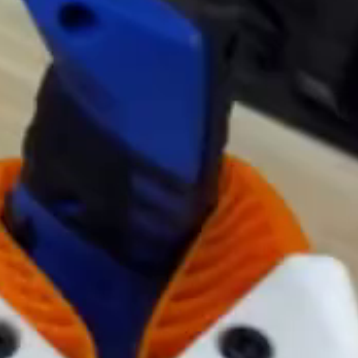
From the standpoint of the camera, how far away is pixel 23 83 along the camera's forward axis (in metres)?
0.769

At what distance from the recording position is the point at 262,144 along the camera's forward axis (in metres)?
0.791

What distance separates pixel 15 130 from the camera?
741mm

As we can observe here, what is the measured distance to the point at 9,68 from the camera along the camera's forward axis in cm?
77.5

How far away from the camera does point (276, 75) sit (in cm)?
183.5
